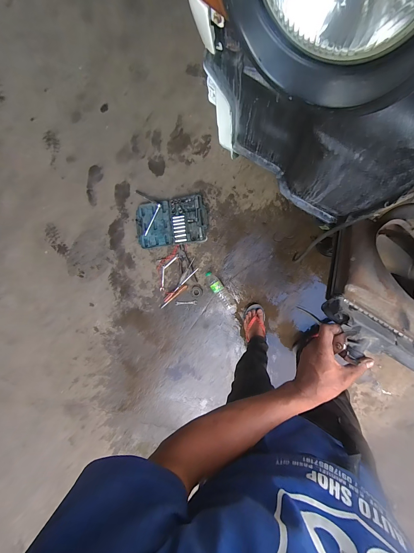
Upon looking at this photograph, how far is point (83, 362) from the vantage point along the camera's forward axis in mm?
1384

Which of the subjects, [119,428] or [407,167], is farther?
[119,428]

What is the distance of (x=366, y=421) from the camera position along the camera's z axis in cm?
123.4

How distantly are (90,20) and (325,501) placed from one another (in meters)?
1.919

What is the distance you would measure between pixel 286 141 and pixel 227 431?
547mm

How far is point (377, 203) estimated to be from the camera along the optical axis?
0.429 m

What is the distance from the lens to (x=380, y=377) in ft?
3.928

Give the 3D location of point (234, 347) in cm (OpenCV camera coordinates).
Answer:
(14.3, 37.4, 128.8)

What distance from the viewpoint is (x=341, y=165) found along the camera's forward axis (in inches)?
15.98

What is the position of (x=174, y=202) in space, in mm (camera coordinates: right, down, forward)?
(-166, -383, 1268)

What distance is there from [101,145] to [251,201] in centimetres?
87.7

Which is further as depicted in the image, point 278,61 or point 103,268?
point 103,268

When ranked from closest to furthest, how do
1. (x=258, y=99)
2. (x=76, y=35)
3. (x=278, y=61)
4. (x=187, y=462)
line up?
(x=278, y=61) → (x=187, y=462) → (x=258, y=99) → (x=76, y=35)

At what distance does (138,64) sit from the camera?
1.282 meters

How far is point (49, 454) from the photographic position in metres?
1.449

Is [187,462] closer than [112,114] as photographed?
Yes

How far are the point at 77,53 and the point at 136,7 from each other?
37.0 centimetres

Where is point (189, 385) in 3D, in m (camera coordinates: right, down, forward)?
(-0.093, 0.592, 1.326)

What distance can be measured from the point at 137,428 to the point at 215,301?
83.2 cm

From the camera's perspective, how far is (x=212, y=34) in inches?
13.19

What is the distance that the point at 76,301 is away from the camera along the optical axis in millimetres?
1399

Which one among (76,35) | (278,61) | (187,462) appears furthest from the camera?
(76,35)

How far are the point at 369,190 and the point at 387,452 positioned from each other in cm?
141.0
